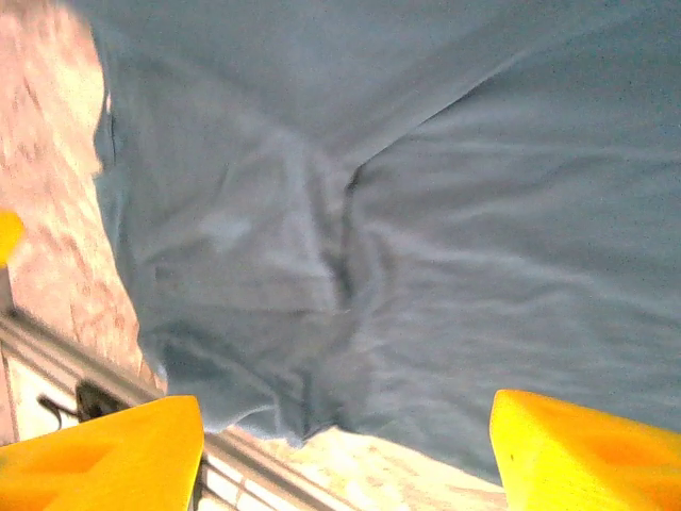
Q: gripper has to go left to reach the shirt at (426, 192)?
a) Yes
b) No
A: b)
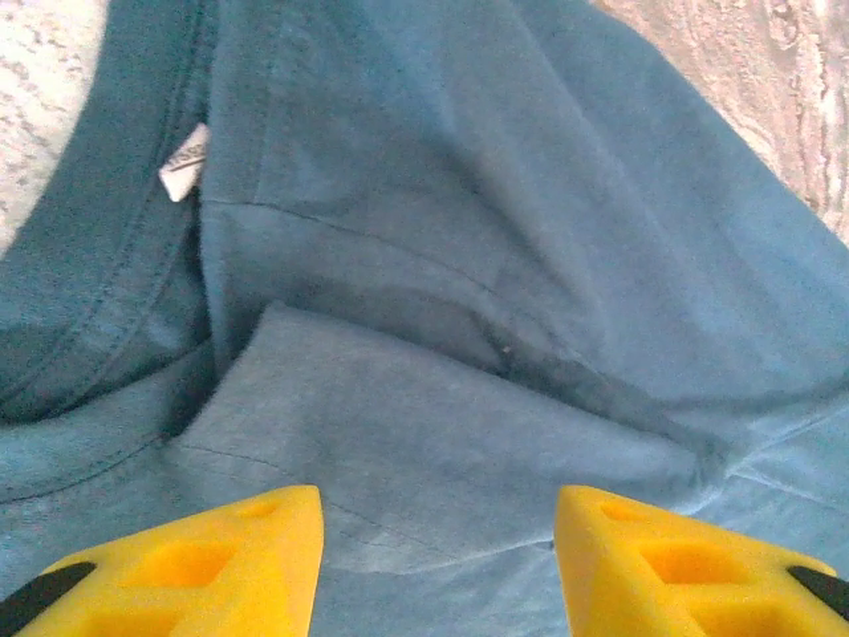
Q: gripper has to go left to reach the sleeve at (398, 438)?
a) Yes
b) No
A: a)
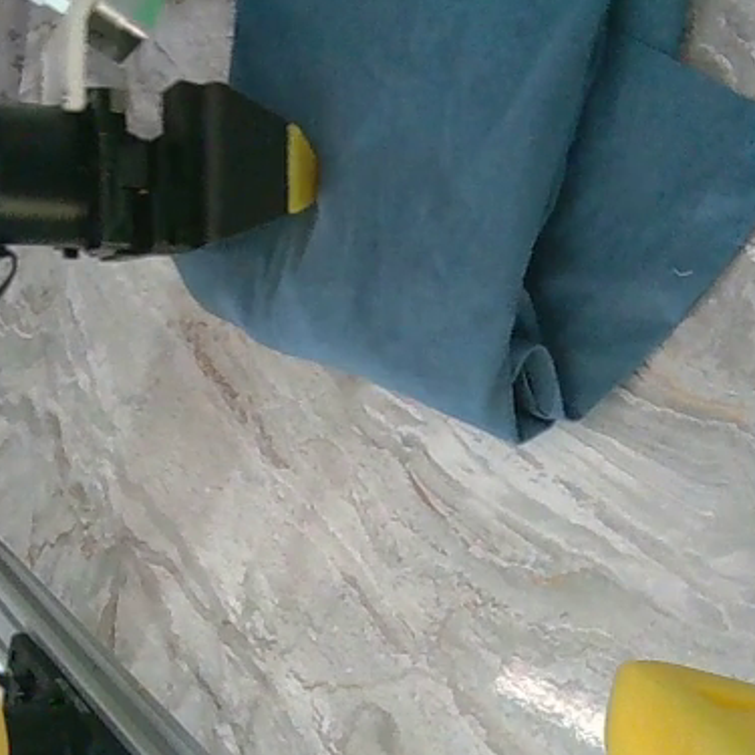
Q: gripper has to go left to reach the shirt at (456, 166)?
a) Yes
b) No
A: b)
